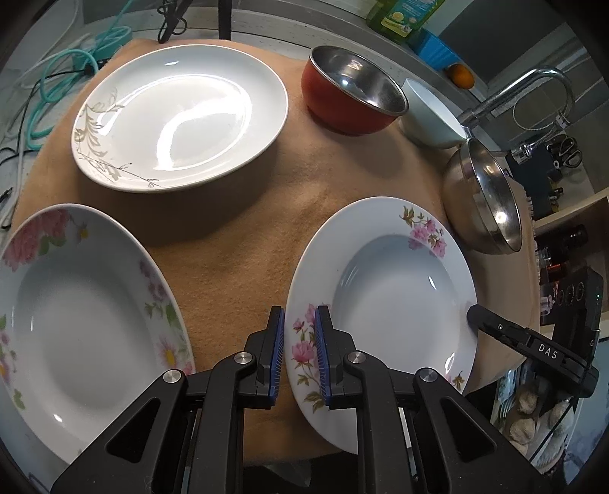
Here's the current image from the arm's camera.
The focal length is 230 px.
Could you check if pixel <449, 328> is closer to the camera than 70 mm? Reply YES or NO. NO
In this picture, how far from the camera is pixel <103, 218>? Use millimeters. ~92 mm
What's the z-distance of pixel <128, 130> from the camera? Use millimeters. ~134 mm
In three-dimensional space, how far apart are pixel <164, 84> and pixel <449, 328>? Use millimeters. ~356 mm
How far is pixel <164, 84> from where the picture was taken? Use millimeters. ~150 mm
Can you see whether pixel <206, 200> or pixel <402, 298> is farther from the camera? Pixel <402, 298>
I want to know how far pixel <303, 111> is from the camera. Use millimeters. ~201 mm
